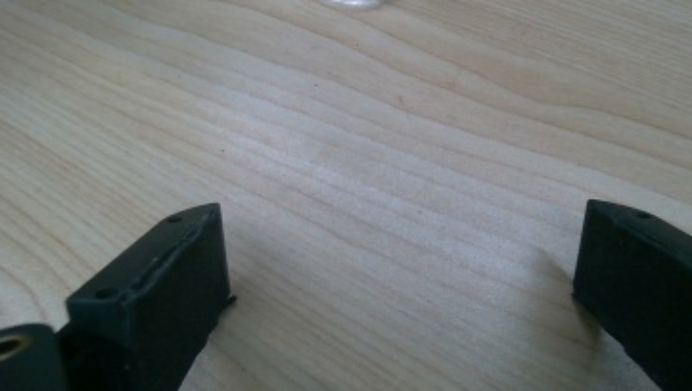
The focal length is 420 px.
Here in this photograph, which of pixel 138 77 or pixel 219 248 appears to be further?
pixel 138 77

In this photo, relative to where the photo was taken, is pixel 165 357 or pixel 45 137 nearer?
pixel 165 357

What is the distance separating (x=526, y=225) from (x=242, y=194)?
75 mm

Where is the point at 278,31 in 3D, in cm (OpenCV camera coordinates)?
(-2.3, -5.6, 14.3)

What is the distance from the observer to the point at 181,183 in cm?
11.6

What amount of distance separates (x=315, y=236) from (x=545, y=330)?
59 millimetres

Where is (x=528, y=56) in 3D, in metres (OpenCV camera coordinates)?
(0.060, -0.046, 0.133)

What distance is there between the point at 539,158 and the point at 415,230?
0.043 metres

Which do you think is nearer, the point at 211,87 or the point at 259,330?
the point at 259,330

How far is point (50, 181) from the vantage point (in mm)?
118

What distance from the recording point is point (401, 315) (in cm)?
9.7

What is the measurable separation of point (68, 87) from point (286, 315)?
10.3 centimetres

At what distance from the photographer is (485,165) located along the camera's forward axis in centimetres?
11.4

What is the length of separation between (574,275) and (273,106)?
0.095m

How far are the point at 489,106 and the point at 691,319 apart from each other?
8.0 centimetres

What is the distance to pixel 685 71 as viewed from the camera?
12.8 centimetres

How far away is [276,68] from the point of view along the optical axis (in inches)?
5.30

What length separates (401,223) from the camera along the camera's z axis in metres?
0.107

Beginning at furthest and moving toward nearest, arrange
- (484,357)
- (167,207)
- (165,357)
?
(167,207) > (484,357) > (165,357)

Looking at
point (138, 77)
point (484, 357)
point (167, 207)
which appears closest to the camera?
point (484, 357)

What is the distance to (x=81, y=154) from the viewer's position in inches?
4.79

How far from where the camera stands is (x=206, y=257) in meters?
0.077

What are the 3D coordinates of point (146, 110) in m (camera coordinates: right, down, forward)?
(-0.060, -0.026, 0.128)
